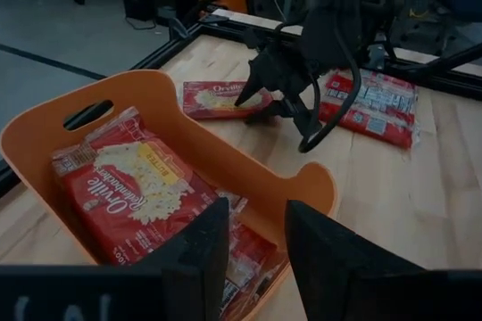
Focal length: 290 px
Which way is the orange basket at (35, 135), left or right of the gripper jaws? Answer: Left!
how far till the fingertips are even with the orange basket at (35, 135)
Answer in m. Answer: Roughly 0.174 m ahead of the tips.
